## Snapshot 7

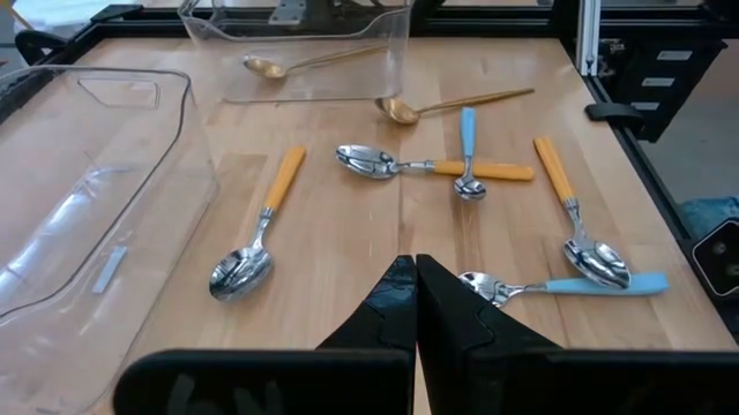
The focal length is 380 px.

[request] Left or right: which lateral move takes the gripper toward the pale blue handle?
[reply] Right.
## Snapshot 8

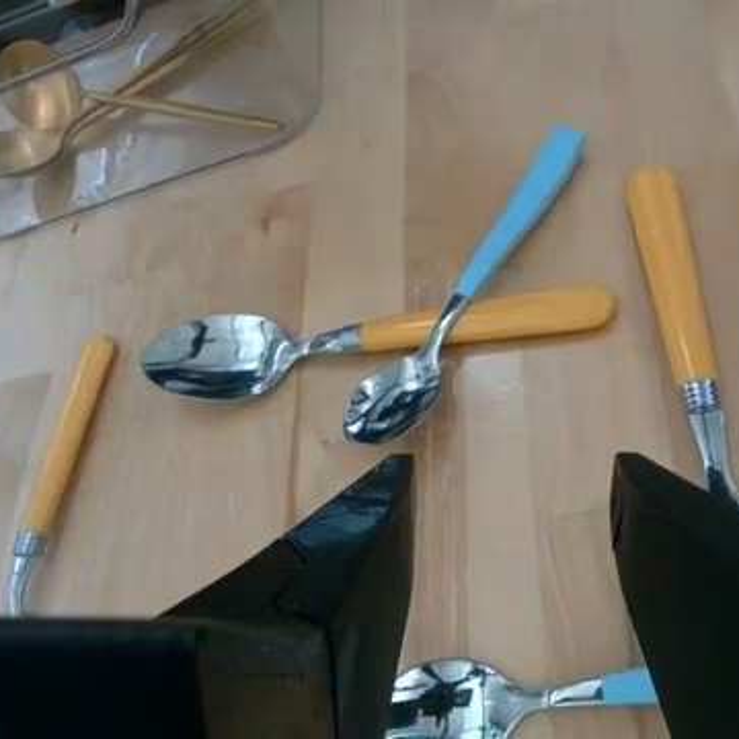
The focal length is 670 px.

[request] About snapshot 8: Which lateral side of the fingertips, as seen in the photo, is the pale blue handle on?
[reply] Right.
